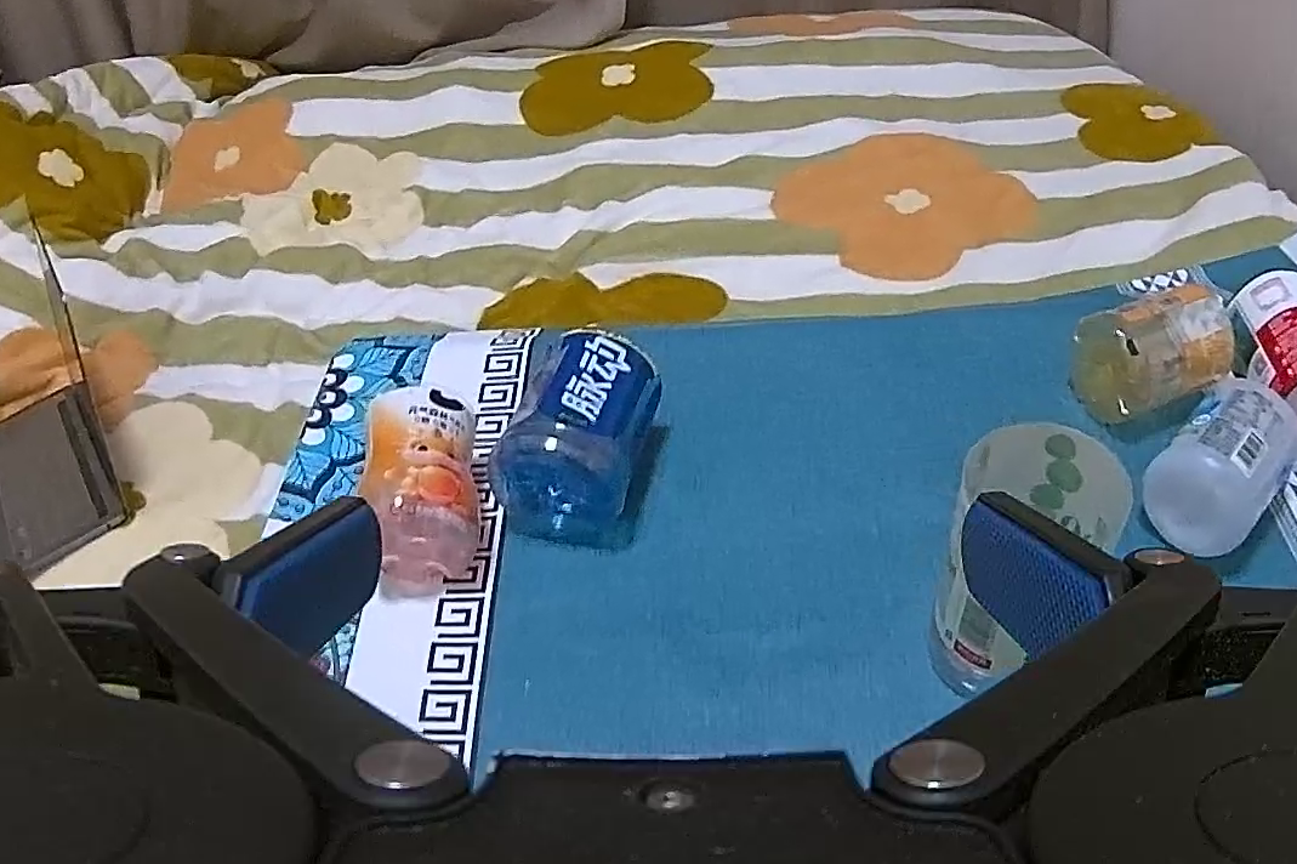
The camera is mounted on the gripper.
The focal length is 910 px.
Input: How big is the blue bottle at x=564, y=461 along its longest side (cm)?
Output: I'd say 10.3 cm.
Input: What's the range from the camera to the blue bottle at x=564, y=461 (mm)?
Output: Roughly 391 mm.
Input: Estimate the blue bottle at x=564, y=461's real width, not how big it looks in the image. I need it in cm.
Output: Roughly 5.9 cm.
